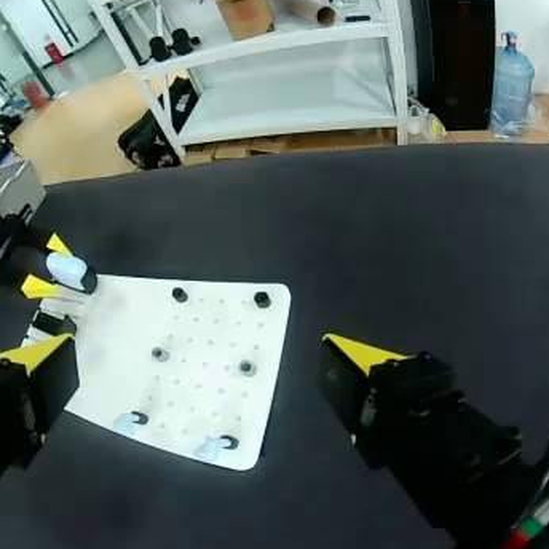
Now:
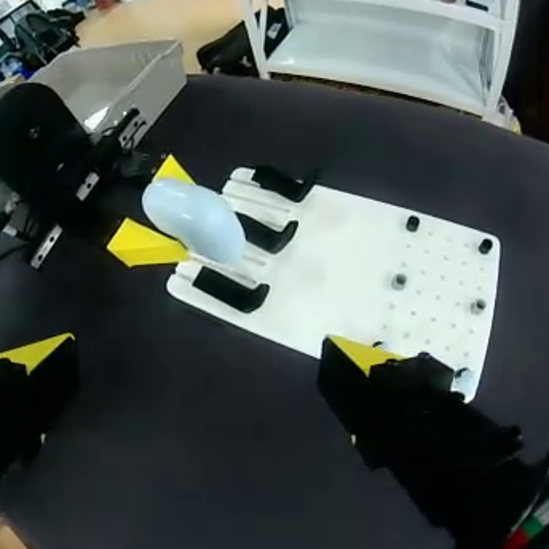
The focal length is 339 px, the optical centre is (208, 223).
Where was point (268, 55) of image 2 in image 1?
[179, 129]
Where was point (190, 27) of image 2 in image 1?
[118, 113]
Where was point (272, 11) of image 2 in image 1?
[179, 83]
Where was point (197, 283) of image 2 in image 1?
hidden
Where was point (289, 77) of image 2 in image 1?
[201, 146]
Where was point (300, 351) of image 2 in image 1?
[90, 420]
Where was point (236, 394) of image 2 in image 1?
[52, 455]
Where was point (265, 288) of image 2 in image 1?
hidden
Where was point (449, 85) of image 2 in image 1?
[358, 107]
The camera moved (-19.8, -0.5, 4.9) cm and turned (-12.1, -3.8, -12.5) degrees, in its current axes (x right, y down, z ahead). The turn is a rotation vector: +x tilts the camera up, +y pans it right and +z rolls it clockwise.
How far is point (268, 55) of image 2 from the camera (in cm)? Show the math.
Same point in image 1: (179, 129)
Lens distortion: too large to triangulate
Depth by eye ≈ 156.8 cm
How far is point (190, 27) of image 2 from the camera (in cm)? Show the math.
Same point in image 1: (118, 113)
Lens distortion: too large to triangulate
Depth by eye ≈ 237.7 cm
